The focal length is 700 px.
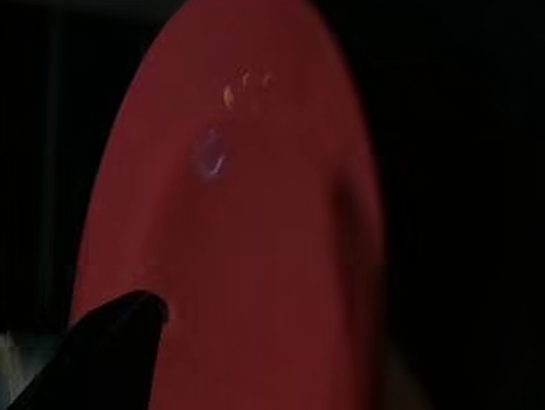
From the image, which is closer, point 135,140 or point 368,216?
point 368,216

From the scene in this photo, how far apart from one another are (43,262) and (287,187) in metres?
0.33

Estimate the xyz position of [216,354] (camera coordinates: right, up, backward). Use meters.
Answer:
(-0.018, -0.048, -0.223)

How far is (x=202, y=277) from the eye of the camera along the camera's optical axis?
237 millimetres

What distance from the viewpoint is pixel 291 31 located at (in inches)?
7.14

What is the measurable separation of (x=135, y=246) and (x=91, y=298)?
3.4cm

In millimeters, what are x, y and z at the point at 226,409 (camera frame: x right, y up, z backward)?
(-14, -63, -213)

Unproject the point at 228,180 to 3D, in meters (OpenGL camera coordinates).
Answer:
(-0.014, 0.008, -0.226)

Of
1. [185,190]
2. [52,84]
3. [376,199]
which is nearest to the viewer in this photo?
[376,199]

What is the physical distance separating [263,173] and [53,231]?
30.6 centimetres

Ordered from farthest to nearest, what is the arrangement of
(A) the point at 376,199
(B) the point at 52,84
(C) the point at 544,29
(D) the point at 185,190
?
(B) the point at 52,84 → (D) the point at 185,190 → (C) the point at 544,29 → (A) the point at 376,199

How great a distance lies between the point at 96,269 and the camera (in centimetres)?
28.5

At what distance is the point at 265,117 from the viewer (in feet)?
0.68

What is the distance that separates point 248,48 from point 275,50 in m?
0.02

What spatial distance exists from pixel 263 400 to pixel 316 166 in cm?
6.9

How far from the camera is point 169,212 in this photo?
0.26 meters

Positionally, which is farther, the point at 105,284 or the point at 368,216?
the point at 105,284

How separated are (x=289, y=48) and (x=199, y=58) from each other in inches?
2.15

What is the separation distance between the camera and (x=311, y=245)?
18.3 cm

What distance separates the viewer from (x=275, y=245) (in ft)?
0.65

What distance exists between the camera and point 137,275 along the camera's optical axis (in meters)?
0.27

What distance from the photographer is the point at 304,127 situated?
0.604ft

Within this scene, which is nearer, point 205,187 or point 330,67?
point 330,67
